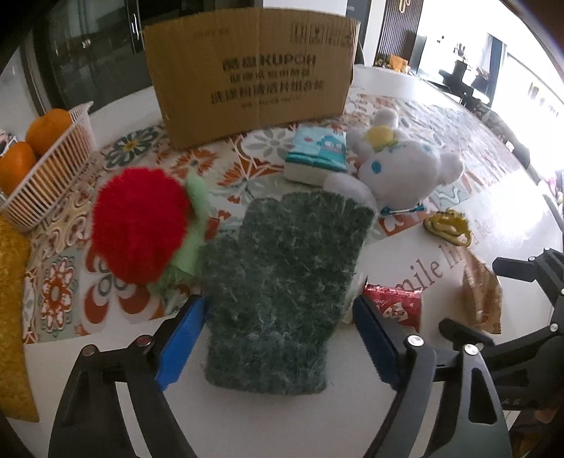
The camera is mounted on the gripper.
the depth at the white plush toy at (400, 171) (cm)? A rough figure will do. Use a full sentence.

The z-distance from the camera to the white plush toy at (400, 171) is 15 cm.

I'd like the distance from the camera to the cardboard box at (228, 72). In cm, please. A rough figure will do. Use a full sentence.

Along the camera's viewing axis, the cardboard box at (228, 72) is 16 cm out.

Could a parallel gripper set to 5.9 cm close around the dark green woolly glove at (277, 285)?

no

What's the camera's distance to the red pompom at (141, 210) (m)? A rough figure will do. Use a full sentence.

The z-distance from the camera to the red pompom at (141, 210) is 0.10 m.

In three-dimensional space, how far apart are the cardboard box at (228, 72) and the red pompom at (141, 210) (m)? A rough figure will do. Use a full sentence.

The estimated distance from the red pompom at (141, 210) to the cardboard box at (228, 72) is 0.16 m.

